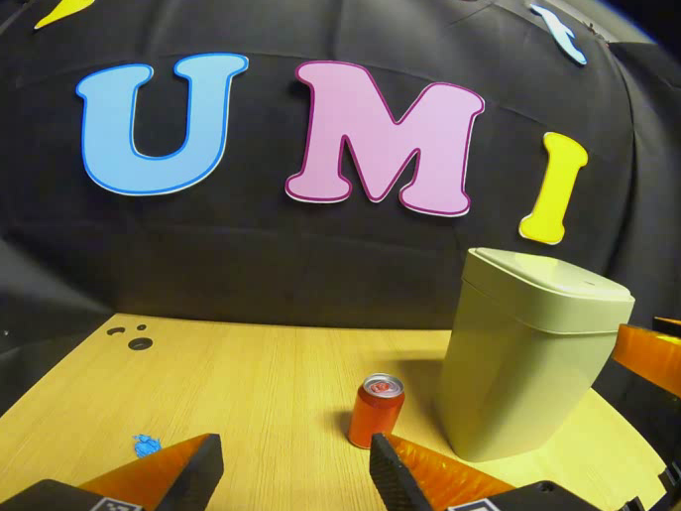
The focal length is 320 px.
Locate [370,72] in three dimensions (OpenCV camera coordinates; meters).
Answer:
(0.070, -0.392, 0.507)

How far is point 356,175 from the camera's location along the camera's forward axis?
22.42 inches

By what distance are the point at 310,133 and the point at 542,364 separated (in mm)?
527

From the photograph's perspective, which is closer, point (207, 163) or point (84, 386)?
point (84, 386)

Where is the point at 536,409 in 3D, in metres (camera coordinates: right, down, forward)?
(0.250, 0.193, 0.289)

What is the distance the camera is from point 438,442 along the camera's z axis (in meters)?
0.37

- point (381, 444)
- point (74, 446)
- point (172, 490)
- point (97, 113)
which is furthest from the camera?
point (97, 113)

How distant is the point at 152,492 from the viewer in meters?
0.06

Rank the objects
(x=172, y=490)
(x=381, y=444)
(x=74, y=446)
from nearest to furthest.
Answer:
(x=172, y=490) < (x=381, y=444) < (x=74, y=446)

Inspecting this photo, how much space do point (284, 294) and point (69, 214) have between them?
0.52m

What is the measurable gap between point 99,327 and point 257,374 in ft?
1.37

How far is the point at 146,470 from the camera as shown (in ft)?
0.25

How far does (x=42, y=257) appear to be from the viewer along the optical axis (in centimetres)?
49.8

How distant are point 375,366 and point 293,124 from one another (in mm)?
529

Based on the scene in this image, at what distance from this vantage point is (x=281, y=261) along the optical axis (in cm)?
61.4

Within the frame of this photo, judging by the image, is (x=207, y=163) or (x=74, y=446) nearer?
(x=74, y=446)

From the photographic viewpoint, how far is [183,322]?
64.6 centimetres

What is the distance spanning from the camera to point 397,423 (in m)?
0.41

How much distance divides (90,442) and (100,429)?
3.2 centimetres

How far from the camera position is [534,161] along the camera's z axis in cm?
59.9

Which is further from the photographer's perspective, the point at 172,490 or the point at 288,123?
the point at 288,123

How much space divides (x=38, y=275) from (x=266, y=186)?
0.59m

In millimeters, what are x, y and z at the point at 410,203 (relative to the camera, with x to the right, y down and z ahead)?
(136, -114, 594)
